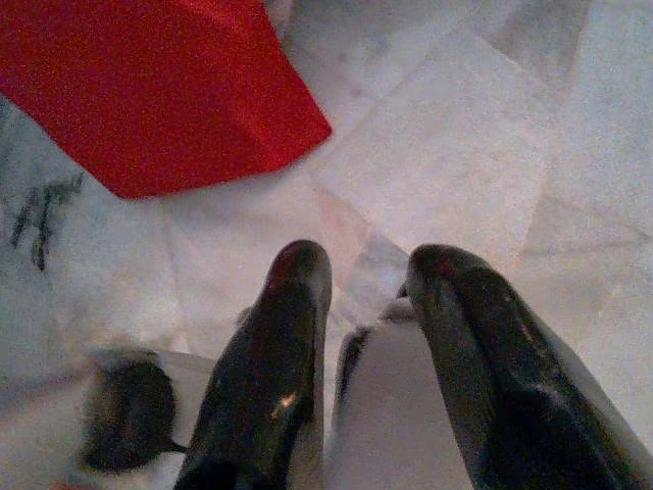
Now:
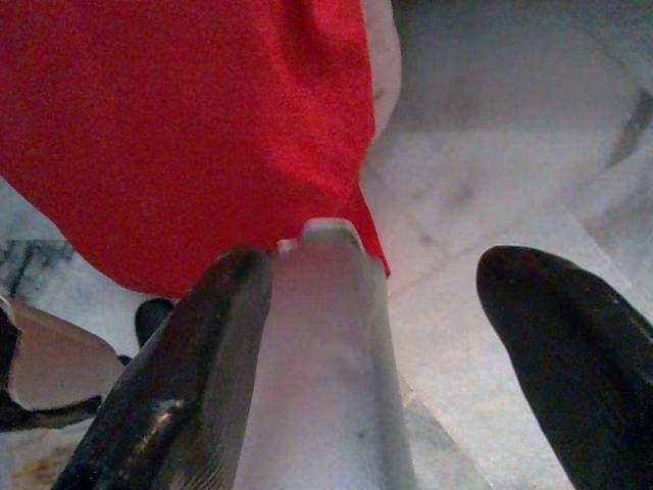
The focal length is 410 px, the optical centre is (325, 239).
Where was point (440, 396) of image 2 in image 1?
[394, 222]
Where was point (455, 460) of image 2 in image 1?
hidden
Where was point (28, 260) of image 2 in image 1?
[48, 201]
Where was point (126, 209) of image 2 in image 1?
[80, 77]
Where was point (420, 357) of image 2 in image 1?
[371, 194]
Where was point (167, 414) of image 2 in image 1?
on the gripper
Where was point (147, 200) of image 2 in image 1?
[89, 58]
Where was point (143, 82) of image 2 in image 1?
out of view
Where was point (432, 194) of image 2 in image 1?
[354, 54]
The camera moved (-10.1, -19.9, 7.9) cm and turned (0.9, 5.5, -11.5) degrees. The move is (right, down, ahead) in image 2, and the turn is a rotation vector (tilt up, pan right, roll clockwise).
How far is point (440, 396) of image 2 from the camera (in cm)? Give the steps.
In image 1: (394, 222)
Lens distortion: small
Corrected for the turn = (394, 222) rotated by (-0.9, -5.5, 11.5) degrees = (356, 239)
Parallax in y = 239 − 396 = -157 px
Pixels from centre = 239 − 239 = 0 px
Depth = (focal length × move down − pixels from centre × move ahead) ÷ parallax = (410 × (-19.9) − 0 × 7.9) ÷ (-157) = (-8159 − 0) ÷ (-157) = -8159 ÷ (-157) = 52.0 cm
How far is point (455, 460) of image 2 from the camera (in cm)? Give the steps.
In image 1: hidden, so can't triangulate
Depth ≈ 50.9 cm
